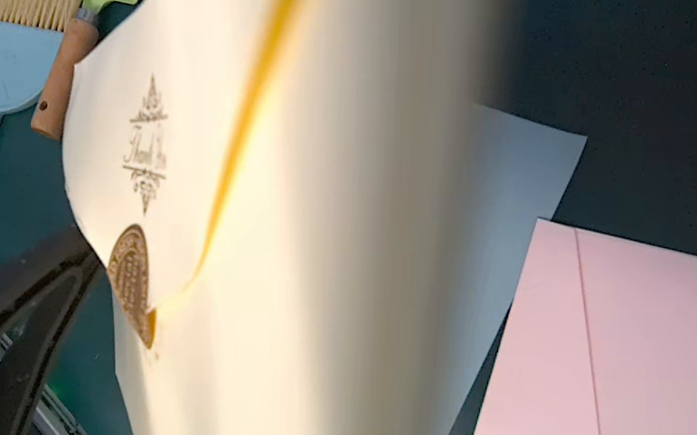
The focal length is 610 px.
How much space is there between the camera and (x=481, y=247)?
1.134 feet

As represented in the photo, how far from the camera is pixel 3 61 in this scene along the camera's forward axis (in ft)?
1.424

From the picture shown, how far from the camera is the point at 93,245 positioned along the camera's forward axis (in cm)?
11.9

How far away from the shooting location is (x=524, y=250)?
0.341 m

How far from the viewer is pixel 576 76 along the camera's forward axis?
355mm

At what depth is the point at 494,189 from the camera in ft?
1.151

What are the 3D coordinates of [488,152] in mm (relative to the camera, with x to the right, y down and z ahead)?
(67, -31, 355)

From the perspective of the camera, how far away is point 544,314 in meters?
0.333

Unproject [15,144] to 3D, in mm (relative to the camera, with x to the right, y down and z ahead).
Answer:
(-255, -55, 426)

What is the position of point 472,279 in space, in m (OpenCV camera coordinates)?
(0.059, 0.031, 0.343)

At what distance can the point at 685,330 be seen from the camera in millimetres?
322

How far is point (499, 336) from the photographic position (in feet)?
1.107
